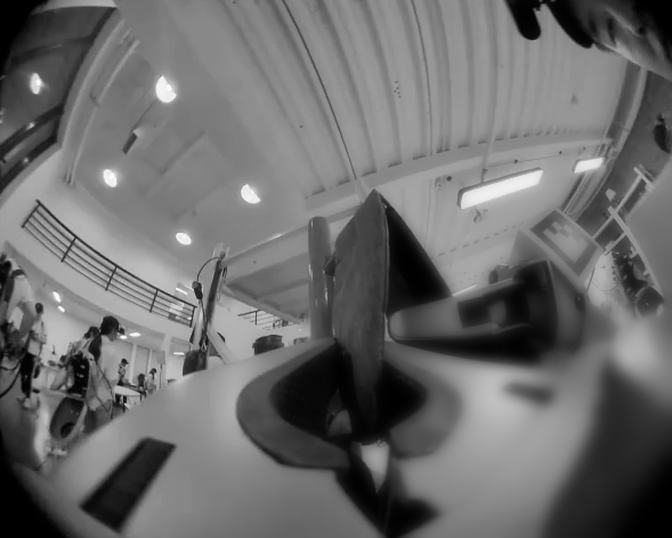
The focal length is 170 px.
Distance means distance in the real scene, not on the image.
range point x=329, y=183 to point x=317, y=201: 0.19 m
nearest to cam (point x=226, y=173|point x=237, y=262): point x=237, y=262
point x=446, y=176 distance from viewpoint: 1.39 m
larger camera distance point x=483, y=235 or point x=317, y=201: point x=483, y=235
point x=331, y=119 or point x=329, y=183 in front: point x=331, y=119
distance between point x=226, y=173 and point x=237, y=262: 1.66 m
